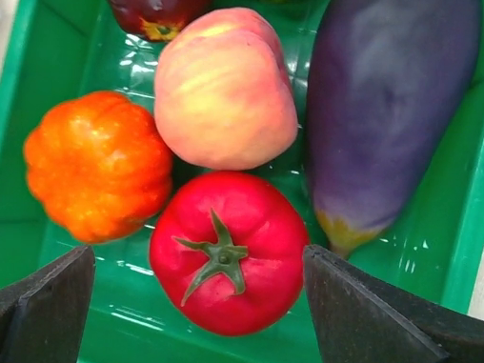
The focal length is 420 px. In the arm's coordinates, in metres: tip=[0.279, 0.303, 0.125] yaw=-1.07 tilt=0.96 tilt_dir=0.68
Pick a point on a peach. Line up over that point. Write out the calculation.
Peach: at (225, 114)
Spot straight below the gripper: (220, 261)
Gap right in the image ≈ 0.005 m
Gap up in the image ≈ 0.063 m
Image right, in the arm's axes = (cos(yaw), sin(yaw)) = (cos(-1.07), sin(-1.07)) = (0.480, -0.877)
Image up, in the arm's axes = (-sin(yaw), cos(yaw)) = (0.877, 0.480)
Move = gap right · image right + gap up · image up = 0.005 · (0.480, -0.877) + 0.063 · (0.877, 0.480) = (0.058, 0.026) m
New position = tip + move = (0.279, 0.303) + (0.058, 0.026) = (0.337, 0.329) m
Length of the move = √(0.058² + 0.026²) = 0.064 m
Lined up to begin with (within 0.02 m)? 0.064 ≥ 0.02, so no
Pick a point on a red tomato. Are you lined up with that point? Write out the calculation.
Red tomato: at (231, 233)
Spot straight below the gripper: (220, 261)
Gap right in the image ≈ 0.005 m
Gap up in the image ≈ 0.012 m
Image right, in the arm's axes = (cos(yaw), sin(yaw)) = (cos(-1.07), sin(-1.07)) = (0.480, -0.877)
Image up, in the arm's axes = (-sin(yaw), cos(yaw)) = (0.877, 0.480)
Move = gap right · image right + gap up · image up = 0.005 · (0.480, -0.877) + 0.012 · (0.877, 0.480) = (0.013, 0.001) m
New position = tip + move = (0.279, 0.303) + (0.013, 0.001) = (0.292, 0.304) m
Length of the move = √(0.013² + 0.001²) = 0.013 m
Lined up (within 0.02 m)? 0.013 < 0.02, so yes
